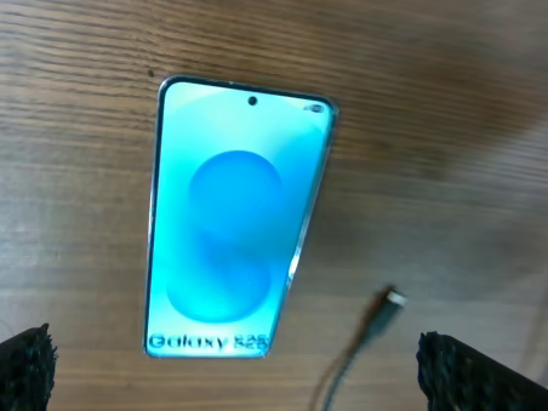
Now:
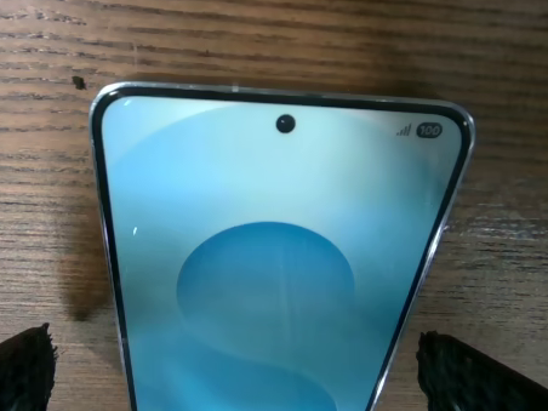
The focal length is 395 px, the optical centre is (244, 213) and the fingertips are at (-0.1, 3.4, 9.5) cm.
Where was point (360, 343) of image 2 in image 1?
[280, 223]
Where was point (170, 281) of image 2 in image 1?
[186, 184]
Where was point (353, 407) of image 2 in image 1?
[280, 277]
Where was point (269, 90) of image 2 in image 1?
[246, 84]
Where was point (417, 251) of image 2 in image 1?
[312, 167]
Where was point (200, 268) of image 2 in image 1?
[203, 176]
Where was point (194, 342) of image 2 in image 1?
[193, 226]
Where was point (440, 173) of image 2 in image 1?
[322, 131]
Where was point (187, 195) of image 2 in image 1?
[201, 134]
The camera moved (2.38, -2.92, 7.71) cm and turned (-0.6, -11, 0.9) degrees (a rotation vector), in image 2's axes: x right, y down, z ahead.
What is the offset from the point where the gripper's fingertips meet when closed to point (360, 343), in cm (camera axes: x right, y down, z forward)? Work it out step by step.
In image 1: (280, 223)
Lens distortion: small
With the camera's turn undone = (280, 223) rotated by (0.6, 11, -0.9) degrees = (359, 218)
Shift in y = 218 - 343 = -125 px
Pixels from centre = 218 - 213 = 5 px
Depth = (focal length * move down - pixels from centre * move ahead) / shift = (395 * (-2.92) - 5 * 7.71) / (-125) = (-1153.4 - 38.55) / (-125) = -1191.95 / (-125) = 9.5 cm
Right of the camera = (x - centre x) * depth / focal length = (360 - 244) * 9.5 / 395 = 2.8 cm
Down from the camera = (y - centre y) * depth / focal length = (343 - 213) * 9.5 / 395 = 3.1 cm
From the fingertips = (right, down, depth) - fingertips = (2.8, 3.1, 9.5) - (-0.1, 3.4, 9.5) = (2.9, -0.3, 0.0) cm
Between the fingers? maybe
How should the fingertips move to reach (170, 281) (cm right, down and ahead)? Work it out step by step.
In image 1: (186, 184)
Lens distortion: small
With the camera's turn undone = (186, 184) rotated by (0.6, 11, -0.9) degrees = (262, 180)
Shift in y = 180 - 281 = -101 px
Pixels from centre = 180 - 213 = -33 px
Depth = (focal length * move down - pixels from centre * move ahead) / shift = (395 * (-2.92) - (-33) * 7.71) / (-101) = (-1153.4 - (-254.43)) / (-101) = -898.97 / (-101) = 8.9 cm
Right of the camera = (x - centre x) * depth / focal length = (170 - 244) * 8.9 / 395 = -1.7 cm
Down from the camera = (y - centre y) * depth / focal length = (281 - 213) * 8.9 / 395 = 1.5 cm
From the fingertips = (right, down, depth) - fingertips = (-1.7, 1.5, 8.9) - (-0.1, 3.4, 9.5) = (-1.6, -1.9, -0.6) cm
Between the fingers? no
